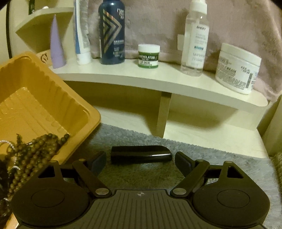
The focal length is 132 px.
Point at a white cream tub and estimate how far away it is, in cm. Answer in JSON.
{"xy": [236, 68], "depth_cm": 11.7}
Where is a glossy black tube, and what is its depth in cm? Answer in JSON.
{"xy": [141, 154], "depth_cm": 15.9}
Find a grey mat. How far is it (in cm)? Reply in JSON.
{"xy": [229, 155], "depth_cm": 16.7}
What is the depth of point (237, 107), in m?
0.124
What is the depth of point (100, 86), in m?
0.278
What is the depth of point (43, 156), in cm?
13.3
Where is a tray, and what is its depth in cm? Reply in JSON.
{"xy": [44, 99], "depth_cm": 17.5}
